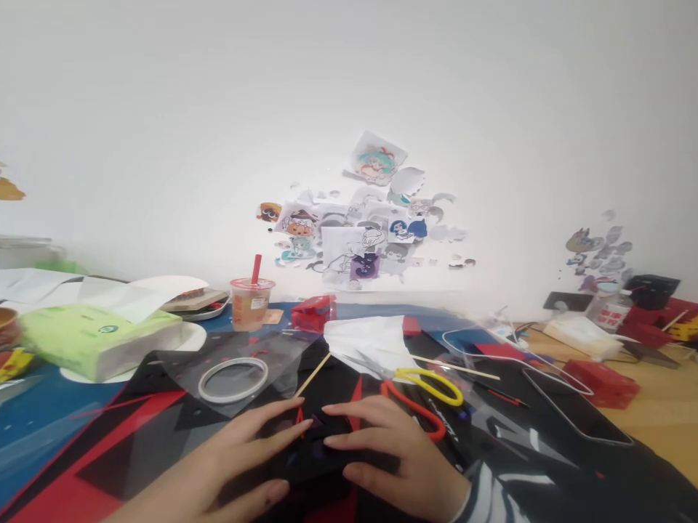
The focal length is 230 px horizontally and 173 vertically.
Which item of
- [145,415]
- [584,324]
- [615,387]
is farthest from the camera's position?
[584,324]

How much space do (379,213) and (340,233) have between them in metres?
0.128

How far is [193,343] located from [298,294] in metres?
0.306

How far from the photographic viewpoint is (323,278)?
26.84 inches

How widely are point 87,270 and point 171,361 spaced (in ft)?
1.806

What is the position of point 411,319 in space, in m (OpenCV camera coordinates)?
(0.163, 0.202, 0.605)

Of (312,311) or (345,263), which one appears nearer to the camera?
(312,311)

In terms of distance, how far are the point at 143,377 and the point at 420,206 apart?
2.333 ft

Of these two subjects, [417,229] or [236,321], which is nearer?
[236,321]

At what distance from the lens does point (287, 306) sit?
628 mm

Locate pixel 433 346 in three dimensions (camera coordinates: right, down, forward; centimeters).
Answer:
(17.1, 22.8, 46.2)

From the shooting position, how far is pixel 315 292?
0.689 meters

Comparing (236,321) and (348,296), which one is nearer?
(236,321)

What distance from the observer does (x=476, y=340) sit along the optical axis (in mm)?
561

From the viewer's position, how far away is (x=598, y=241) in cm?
76.4

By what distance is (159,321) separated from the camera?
0.378 meters

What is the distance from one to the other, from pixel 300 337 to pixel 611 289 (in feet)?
3.477

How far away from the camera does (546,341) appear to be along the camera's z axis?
2.443 feet

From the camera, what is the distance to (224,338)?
0.451m

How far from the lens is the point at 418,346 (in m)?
0.468

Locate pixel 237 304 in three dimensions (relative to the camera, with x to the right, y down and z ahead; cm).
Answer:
(-22.6, 11.6, 47.8)

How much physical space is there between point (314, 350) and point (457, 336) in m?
0.358

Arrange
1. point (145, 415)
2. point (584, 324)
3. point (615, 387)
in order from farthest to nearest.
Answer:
point (584, 324)
point (615, 387)
point (145, 415)
